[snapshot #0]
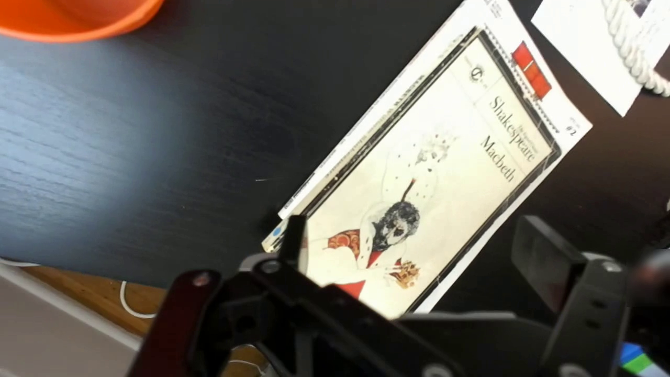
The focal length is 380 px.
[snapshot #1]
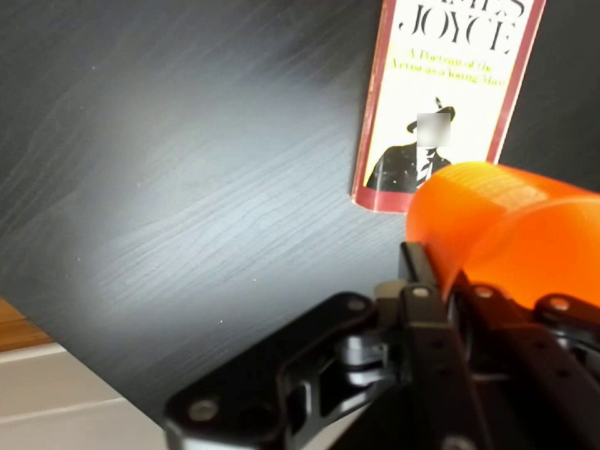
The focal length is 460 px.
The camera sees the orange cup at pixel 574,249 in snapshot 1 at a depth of 16.3 cm.
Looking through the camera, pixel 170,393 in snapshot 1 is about 43.2 cm away.
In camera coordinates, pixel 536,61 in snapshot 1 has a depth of 31.8 cm.
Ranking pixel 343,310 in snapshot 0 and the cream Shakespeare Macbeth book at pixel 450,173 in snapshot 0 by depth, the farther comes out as the cream Shakespeare Macbeth book at pixel 450,173 in snapshot 0.
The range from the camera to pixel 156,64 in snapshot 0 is 19.4 cm.
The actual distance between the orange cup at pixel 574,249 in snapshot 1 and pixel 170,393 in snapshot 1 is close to 37.6 cm.
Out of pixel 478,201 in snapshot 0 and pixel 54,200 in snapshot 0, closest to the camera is pixel 54,200 in snapshot 0.
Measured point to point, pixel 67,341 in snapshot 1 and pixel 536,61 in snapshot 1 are 43.3 cm apart.
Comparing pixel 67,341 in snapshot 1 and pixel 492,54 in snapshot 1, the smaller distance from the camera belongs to pixel 492,54 in snapshot 1.
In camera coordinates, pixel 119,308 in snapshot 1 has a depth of 39.4 cm.
